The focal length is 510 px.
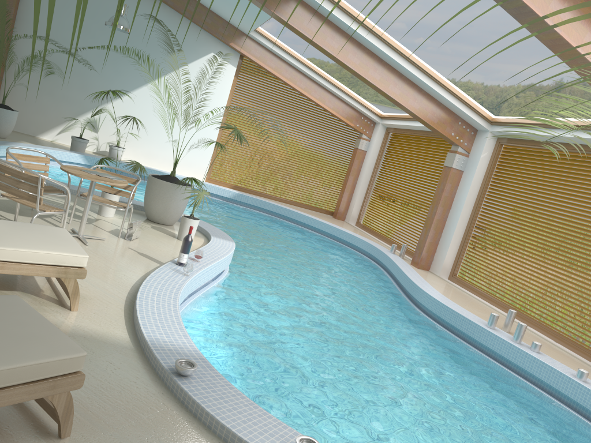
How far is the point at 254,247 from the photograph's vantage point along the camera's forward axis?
29.9 ft

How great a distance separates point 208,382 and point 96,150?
1169 centimetres

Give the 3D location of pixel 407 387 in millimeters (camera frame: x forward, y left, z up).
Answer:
(4912, -1077, -1598)

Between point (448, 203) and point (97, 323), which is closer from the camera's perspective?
point (97, 323)

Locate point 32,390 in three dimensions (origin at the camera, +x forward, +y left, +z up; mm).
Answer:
(2173, 1116, -719)

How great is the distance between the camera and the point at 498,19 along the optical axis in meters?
18.4

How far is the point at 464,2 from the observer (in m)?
18.8

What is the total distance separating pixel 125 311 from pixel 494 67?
17.8 m

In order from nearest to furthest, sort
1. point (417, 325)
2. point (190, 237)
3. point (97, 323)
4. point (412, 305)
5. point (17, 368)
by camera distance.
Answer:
point (17, 368)
point (97, 323)
point (190, 237)
point (417, 325)
point (412, 305)

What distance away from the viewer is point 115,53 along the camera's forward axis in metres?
13.1

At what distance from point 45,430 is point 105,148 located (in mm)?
12109

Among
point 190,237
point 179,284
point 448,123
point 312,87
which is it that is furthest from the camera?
point 312,87

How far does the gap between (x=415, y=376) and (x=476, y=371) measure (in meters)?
1.18

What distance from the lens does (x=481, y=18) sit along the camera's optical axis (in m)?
18.6

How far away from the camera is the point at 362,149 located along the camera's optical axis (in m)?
15.1

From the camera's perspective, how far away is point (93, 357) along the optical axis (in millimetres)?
3187

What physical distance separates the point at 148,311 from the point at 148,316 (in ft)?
0.33

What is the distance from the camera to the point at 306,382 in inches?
172

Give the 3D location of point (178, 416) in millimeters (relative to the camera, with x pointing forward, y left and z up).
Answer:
(2845, 653, -1083)

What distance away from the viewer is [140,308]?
397cm

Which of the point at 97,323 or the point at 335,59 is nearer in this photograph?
the point at 97,323

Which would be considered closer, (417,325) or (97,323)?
(97,323)

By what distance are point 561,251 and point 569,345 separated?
1.62 meters
